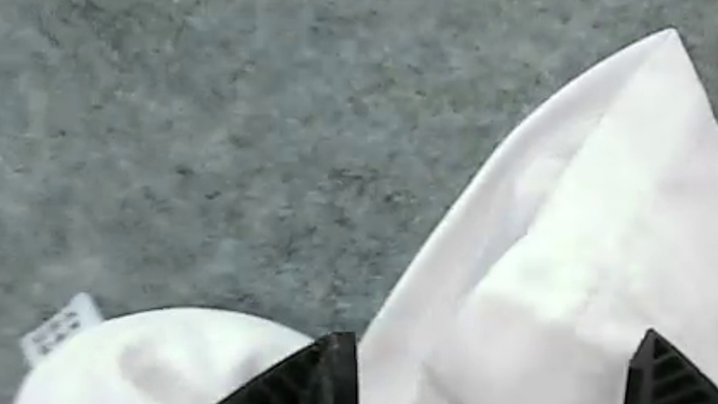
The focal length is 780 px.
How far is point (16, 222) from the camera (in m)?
0.146
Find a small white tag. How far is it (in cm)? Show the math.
Position in the image: (59, 329)
Edge pixels: (22, 352), (95, 304)
Size in the image = sqrt((95 - 22)^2 + (352 - 304)^2) = 87 px
Real size: about 1.6 cm
Distance from the camera = focal length * real size / size in the image = 780 * 1.6 / 87 = 14.3 cm
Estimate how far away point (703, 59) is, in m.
0.169
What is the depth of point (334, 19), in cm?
15.4
